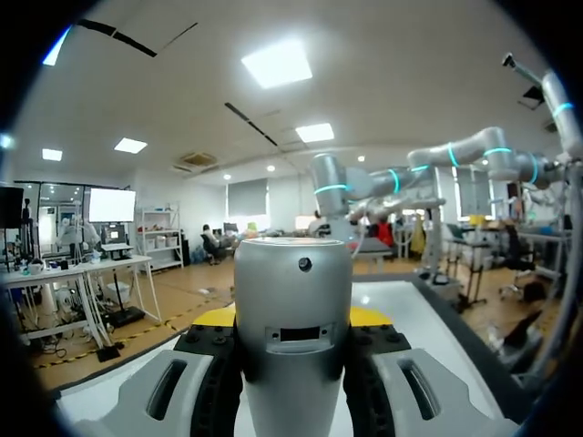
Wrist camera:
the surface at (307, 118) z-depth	2.72 metres
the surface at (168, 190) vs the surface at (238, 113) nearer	The surface at (238, 113)
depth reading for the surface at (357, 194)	0.59 metres
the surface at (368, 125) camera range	2.87 metres
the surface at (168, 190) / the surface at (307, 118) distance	4.02 metres
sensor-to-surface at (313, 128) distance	3.04 metres
